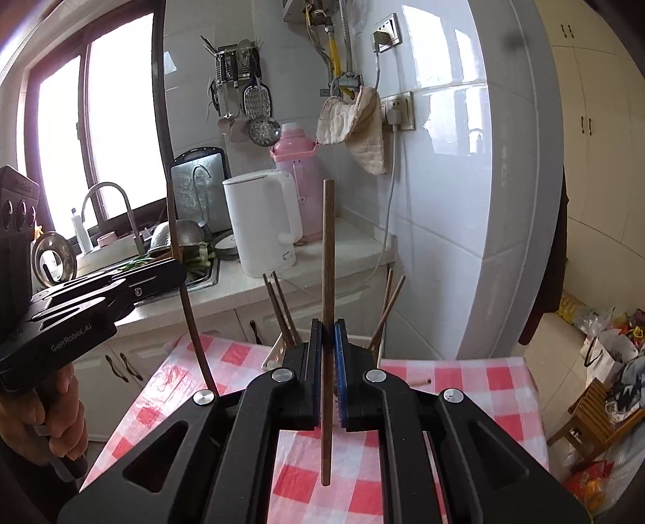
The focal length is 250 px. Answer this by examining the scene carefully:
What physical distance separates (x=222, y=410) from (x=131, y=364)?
0.804m

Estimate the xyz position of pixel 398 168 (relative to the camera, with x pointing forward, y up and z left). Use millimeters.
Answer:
(546, 235, -179)

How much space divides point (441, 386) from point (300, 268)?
16.95 inches

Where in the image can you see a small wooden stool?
(593, 419)

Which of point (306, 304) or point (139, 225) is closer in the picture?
point (306, 304)

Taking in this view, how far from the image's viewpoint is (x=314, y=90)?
736 millimetres

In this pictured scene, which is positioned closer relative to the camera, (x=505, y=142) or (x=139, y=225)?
(x=505, y=142)

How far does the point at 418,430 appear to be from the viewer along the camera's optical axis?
0.053 m

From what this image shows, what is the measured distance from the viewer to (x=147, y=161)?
2.944ft

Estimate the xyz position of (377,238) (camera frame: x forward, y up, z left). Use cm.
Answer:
(72.0, 8.4, -15.9)

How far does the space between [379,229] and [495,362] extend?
47.3 cm

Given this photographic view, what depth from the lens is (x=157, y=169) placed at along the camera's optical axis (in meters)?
0.932

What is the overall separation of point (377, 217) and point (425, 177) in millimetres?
261

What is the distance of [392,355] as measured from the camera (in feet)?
2.774

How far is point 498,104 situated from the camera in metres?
0.256

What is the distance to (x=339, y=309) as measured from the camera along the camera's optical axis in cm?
71.9

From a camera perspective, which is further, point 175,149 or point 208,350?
point 175,149

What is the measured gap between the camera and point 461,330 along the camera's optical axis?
0.470 m
